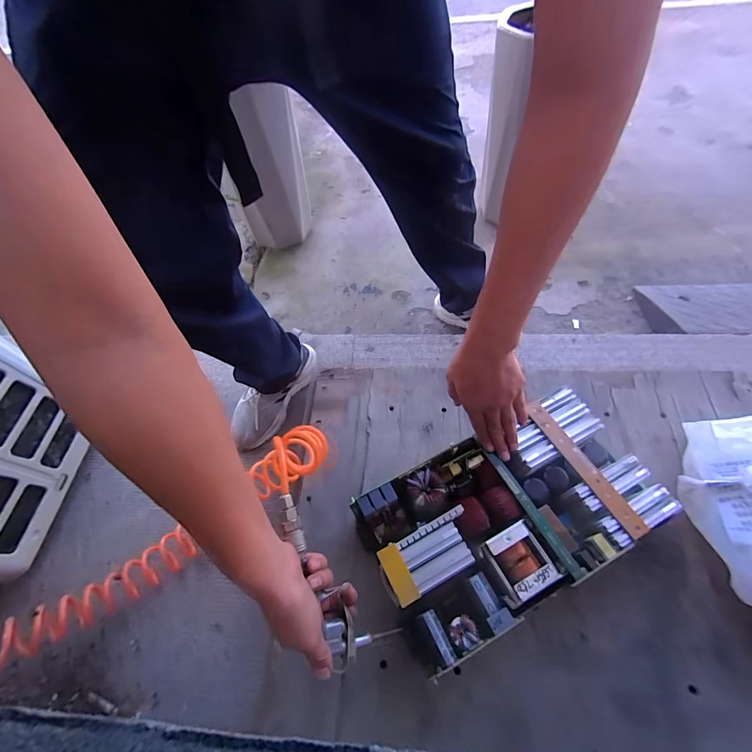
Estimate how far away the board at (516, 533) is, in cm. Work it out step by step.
Opposite edges: (403, 629), (639, 460)
Real size ≈ 40.2 cm
Size in pixels = √((639 - 403)² + (629 - 460)²) = 290 px
Focal length ≈ 350 px
Distance = focal length · real size / size in pixels = 350 · 40.2 / 290 = 48.5 cm
